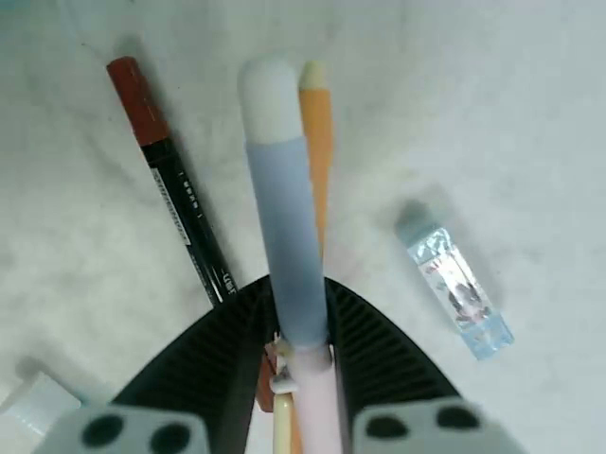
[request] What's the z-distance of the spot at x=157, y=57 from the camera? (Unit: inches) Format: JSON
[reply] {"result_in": 5.4}
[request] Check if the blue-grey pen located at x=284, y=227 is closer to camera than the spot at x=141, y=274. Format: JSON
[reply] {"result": true}
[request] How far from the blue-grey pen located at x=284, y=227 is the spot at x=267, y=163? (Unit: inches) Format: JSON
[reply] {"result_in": 0.6}
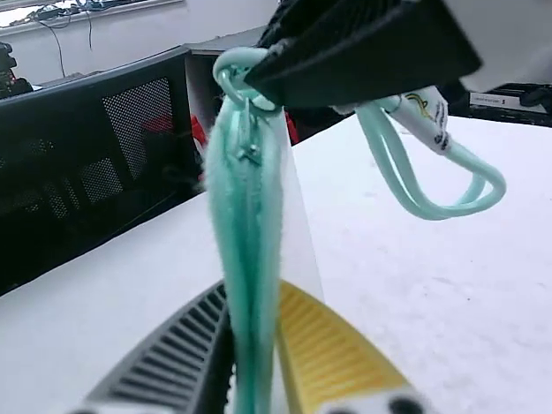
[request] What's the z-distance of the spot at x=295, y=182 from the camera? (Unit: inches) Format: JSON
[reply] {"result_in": 21.4}
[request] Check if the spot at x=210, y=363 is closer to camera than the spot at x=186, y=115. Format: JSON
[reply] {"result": true}
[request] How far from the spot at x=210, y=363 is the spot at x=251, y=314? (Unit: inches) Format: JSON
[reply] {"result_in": 0.9}
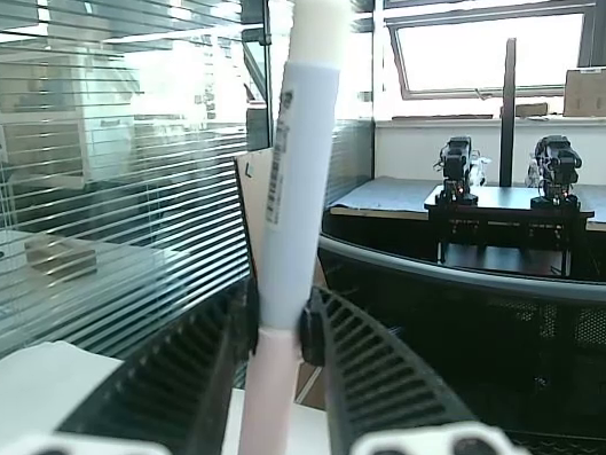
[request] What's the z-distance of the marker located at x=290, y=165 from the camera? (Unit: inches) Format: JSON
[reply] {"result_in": 4.7}
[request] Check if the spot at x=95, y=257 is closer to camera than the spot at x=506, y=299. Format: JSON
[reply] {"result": false}
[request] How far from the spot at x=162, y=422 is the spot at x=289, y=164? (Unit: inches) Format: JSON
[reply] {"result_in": 2.3}
